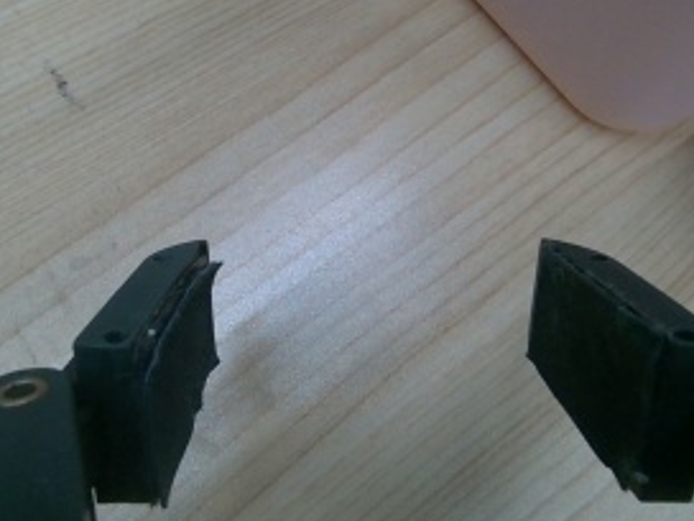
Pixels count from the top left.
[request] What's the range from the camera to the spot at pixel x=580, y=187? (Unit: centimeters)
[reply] Around 15.0 cm
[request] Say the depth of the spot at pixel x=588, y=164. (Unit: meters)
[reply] Around 0.152 m
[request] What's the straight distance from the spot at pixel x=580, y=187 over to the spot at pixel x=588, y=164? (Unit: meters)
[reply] Around 0.007 m
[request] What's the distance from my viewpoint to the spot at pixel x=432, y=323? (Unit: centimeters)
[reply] Around 13.8 cm
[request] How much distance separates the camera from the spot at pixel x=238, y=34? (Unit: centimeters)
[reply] Around 15.5 cm
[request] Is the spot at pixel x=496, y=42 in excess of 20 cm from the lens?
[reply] No
